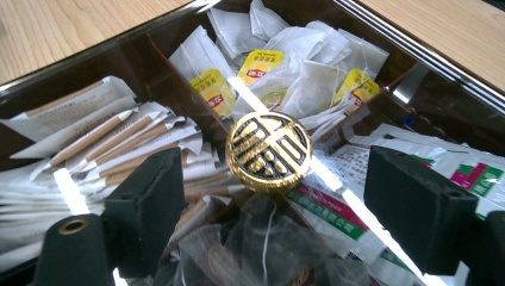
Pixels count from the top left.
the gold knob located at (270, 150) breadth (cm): 3
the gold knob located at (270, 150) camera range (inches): 4
